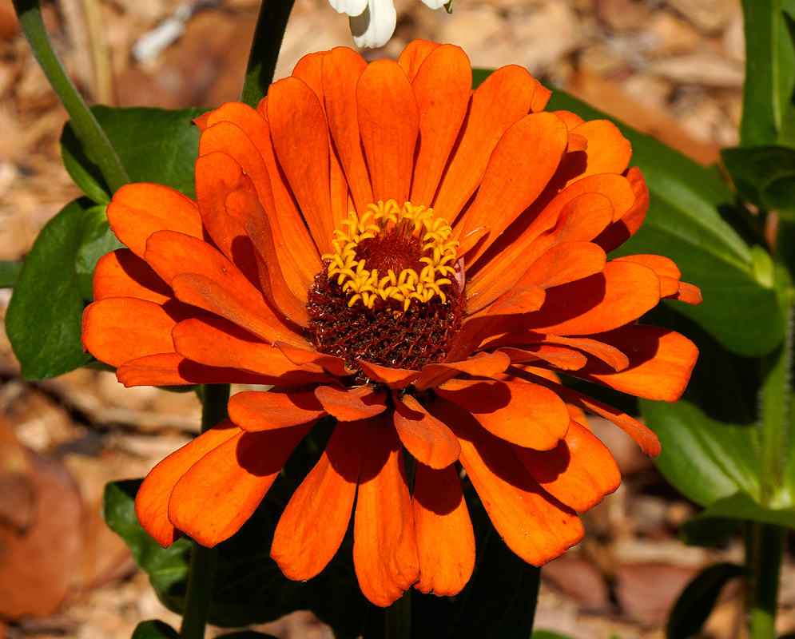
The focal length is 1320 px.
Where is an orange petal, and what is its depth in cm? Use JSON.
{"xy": [383, 520], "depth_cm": 15.9}
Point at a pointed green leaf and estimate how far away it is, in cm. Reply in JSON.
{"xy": [55, 293], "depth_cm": 19.3}
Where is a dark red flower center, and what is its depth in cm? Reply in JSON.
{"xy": [388, 290], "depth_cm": 18.9}
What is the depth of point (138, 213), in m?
0.166
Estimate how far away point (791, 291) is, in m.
0.239
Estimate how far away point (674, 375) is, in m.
0.166
